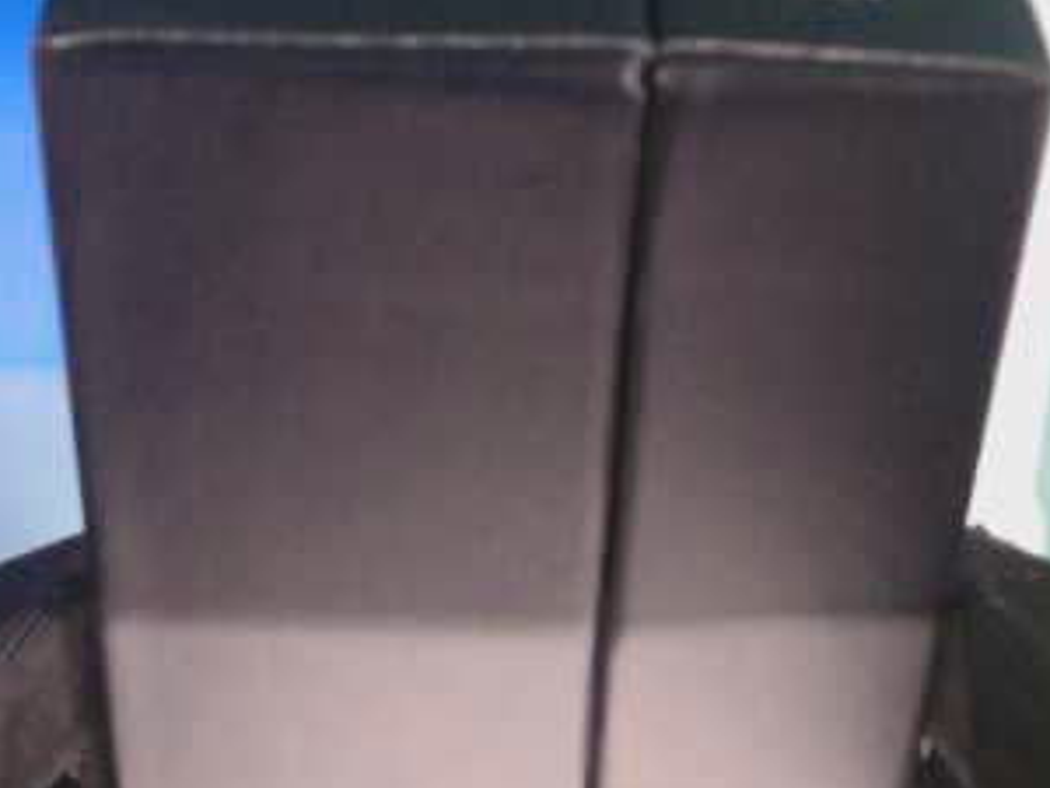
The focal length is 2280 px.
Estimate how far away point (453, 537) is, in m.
0.128
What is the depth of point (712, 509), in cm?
12.8
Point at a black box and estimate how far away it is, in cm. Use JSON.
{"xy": [547, 85], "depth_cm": 10.7}
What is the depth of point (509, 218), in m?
0.113
